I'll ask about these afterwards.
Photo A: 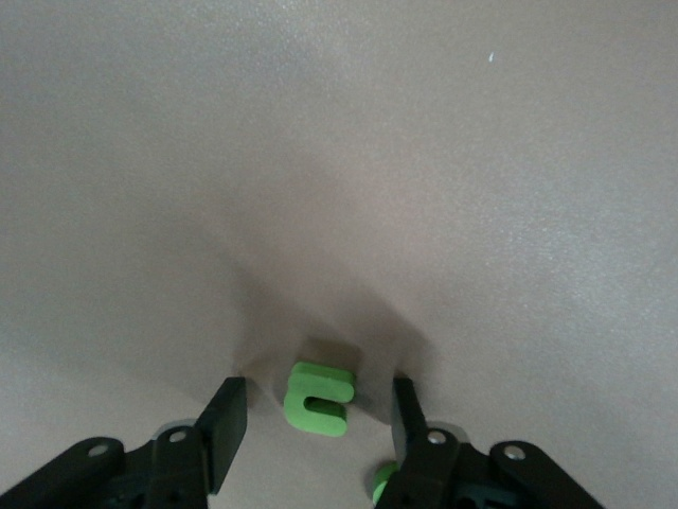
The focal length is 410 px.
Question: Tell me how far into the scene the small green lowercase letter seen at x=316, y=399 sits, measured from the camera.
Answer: Maybe 15.3 centimetres.

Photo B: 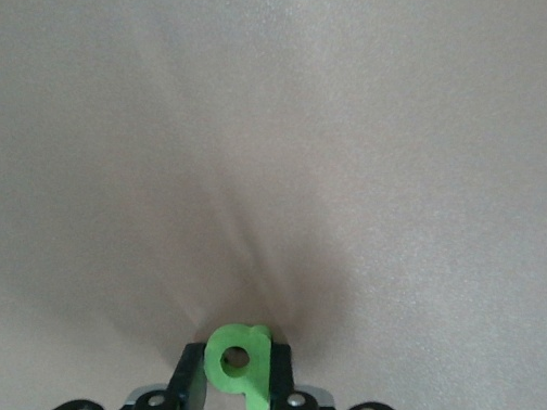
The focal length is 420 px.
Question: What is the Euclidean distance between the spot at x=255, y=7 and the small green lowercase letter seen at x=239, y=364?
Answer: Just about 12.6 centimetres.

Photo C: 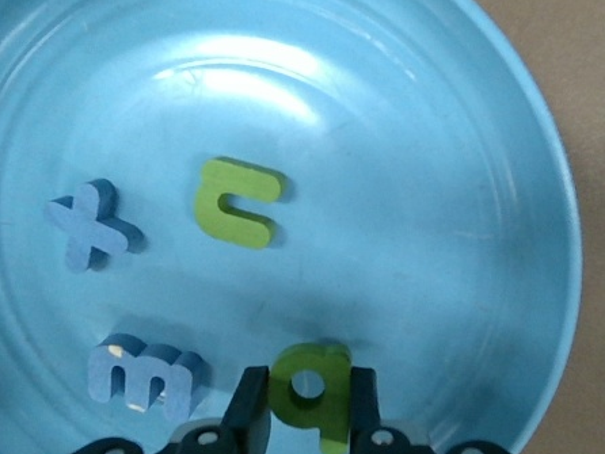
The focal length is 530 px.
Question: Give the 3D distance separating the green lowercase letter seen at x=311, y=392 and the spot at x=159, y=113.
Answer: It comes to 9.6 centimetres.

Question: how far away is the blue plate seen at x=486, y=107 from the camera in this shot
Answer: The depth is 13.2 centimetres.

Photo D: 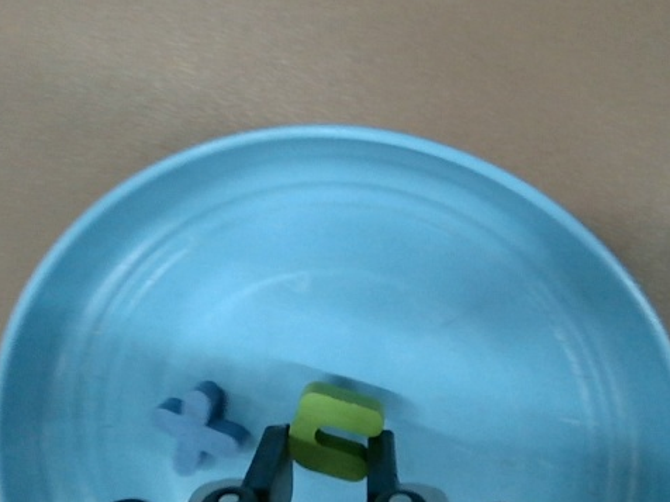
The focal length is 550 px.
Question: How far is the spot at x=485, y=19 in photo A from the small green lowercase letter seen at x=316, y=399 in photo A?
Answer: I'd say 13.9 centimetres.

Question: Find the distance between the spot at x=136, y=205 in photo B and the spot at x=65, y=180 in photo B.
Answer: That's roughly 2.7 centimetres.

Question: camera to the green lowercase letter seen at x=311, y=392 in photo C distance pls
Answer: 16.1 centimetres from the camera.

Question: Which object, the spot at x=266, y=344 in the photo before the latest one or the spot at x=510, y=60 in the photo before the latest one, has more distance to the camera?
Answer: The spot at x=266, y=344 in the photo before the latest one, I'd say.

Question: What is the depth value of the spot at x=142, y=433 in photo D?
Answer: 17.8 centimetres or so.

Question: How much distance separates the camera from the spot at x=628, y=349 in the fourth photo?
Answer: The spot at x=628, y=349 in the fourth photo sits about 13.9 centimetres away.

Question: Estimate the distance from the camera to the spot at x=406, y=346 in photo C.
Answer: The spot at x=406, y=346 in photo C sits about 16.3 centimetres away.

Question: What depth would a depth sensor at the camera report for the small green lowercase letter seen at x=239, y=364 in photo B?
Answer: About 15.5 centimetres.

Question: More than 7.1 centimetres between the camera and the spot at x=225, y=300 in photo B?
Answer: yes

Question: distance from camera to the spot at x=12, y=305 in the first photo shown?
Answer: 15.4 centimetres, roughly.

